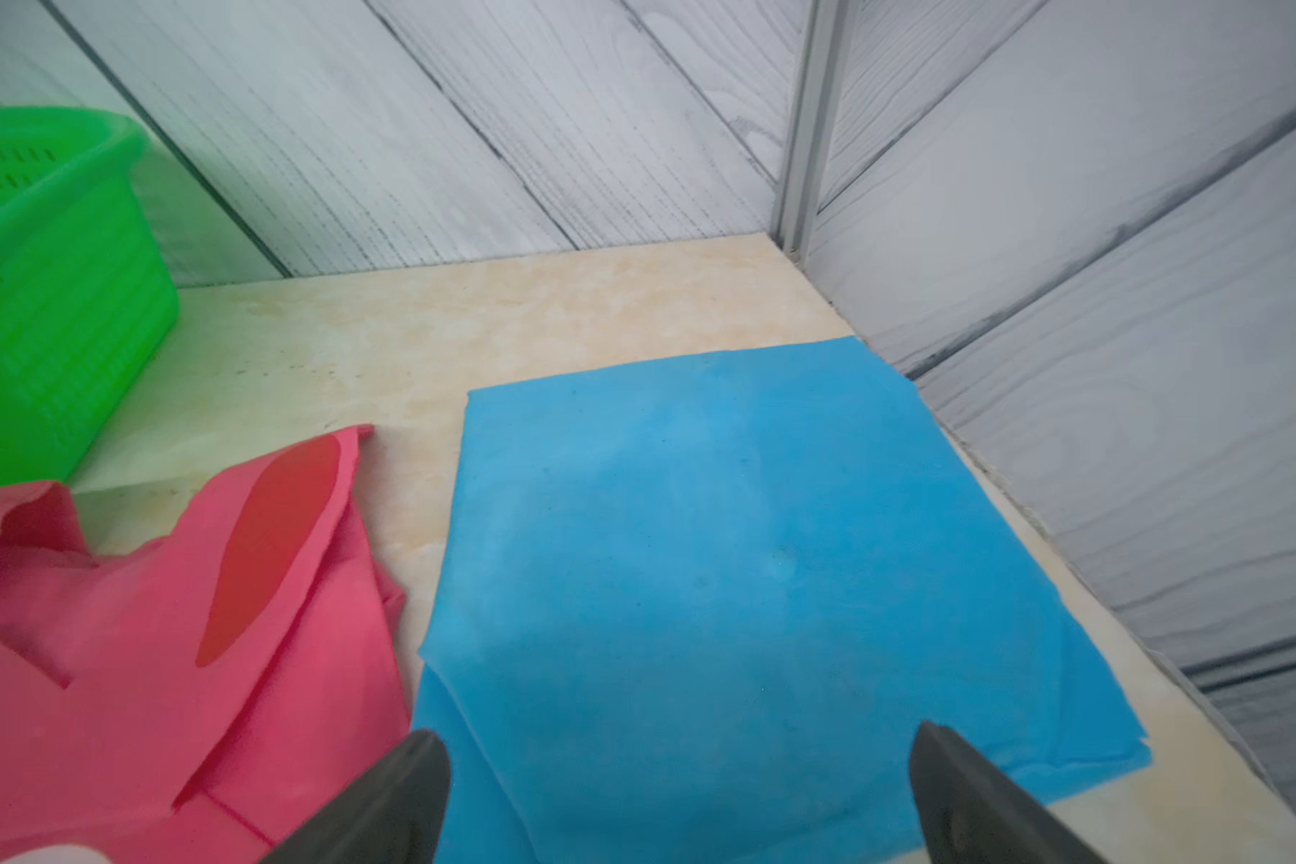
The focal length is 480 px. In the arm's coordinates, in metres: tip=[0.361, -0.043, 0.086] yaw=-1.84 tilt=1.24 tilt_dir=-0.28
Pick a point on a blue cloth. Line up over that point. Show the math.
Blue cloth: at (747, 560)
Spot straight below the gripper: (678, 804)
Error right in the image ≈ 0.026 m
Error up in the image ≈ 0.076 m
Image right, in the arm's axes = (cos(yaw), sin(yaw)) = (cos(-1.84), sin(-1.84)) = (-0.266, -0.964)
Image up, in the arm's axes = (-sin(yaw), cos(yaw)) = (0.964, -0.266)
Move = error right × image right + error up × image up = 0.026 × (-0.266, -0.964) + 0.076 × (0.964, -0.266) = (0.066, -0.045) m
New position = tip + move = (0.361, -0.043) + (0.066, -0.045) = (0.427, -0.088) m
Length of the move = √(0.066² + (-0.045)²) = 0.080 m
Lined up before moving (within 0.02 m)? 0.080 ≥ 0.02, so no
